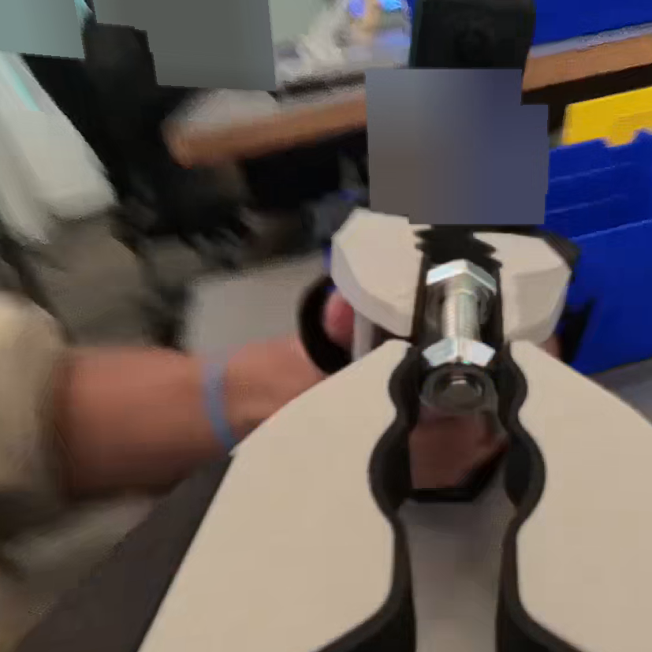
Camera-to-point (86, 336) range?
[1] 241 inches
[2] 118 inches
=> [2] 118 inches
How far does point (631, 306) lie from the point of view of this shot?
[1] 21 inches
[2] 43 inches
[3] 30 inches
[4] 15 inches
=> [4] 15 inches
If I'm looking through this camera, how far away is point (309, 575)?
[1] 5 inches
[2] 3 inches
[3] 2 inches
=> [2] 3 inches
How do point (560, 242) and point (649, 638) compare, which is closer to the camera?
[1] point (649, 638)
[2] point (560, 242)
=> [1] point (649, 638)
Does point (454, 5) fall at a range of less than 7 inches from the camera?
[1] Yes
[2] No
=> [2] No
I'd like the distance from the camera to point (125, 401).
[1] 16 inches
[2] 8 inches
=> [1] 16 inches
